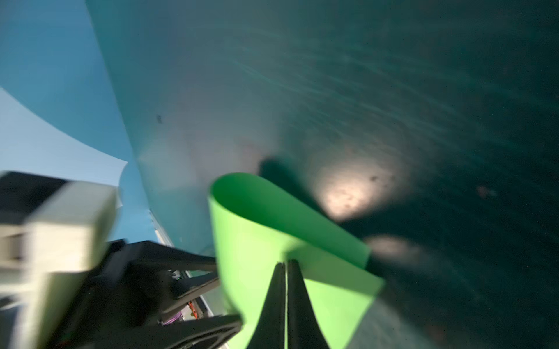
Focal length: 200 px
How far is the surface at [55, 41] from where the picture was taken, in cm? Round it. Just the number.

41

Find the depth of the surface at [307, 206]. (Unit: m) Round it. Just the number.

0.09

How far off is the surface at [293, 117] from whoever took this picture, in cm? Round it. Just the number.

8

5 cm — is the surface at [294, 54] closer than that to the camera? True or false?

false

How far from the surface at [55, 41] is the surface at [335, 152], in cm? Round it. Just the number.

64

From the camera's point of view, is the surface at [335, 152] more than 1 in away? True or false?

true

